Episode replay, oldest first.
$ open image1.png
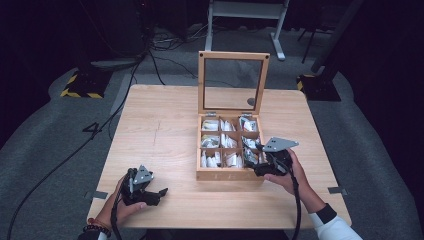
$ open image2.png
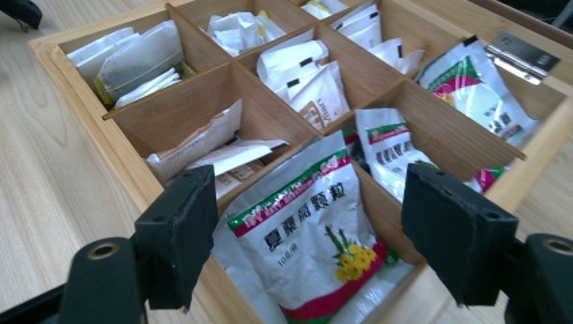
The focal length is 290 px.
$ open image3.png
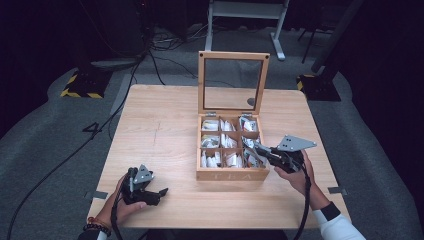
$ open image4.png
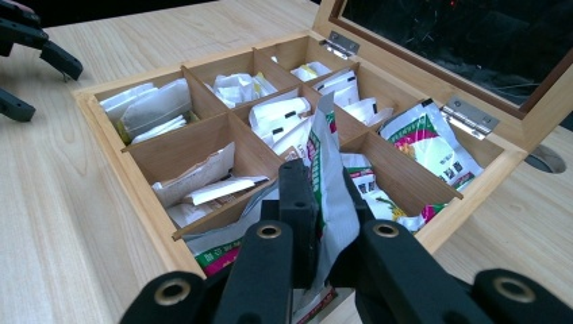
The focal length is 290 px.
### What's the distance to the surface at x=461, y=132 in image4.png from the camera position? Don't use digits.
twenty-two centimetres

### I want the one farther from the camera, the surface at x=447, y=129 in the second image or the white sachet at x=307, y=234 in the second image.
the surface at x=447, y=129 in the second image

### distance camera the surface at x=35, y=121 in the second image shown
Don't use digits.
twenty-two centimetres

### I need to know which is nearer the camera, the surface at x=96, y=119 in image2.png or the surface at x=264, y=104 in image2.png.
the surface at x=96, y=119 in image2.png

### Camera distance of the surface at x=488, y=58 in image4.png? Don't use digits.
twenty-one centimetres

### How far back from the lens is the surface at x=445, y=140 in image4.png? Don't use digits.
twenty-two centimetres

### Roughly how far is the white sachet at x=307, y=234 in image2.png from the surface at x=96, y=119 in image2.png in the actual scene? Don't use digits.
eleven centimetres

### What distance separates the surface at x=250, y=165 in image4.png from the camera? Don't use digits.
twenty centimetres

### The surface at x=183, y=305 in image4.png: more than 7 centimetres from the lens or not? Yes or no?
no

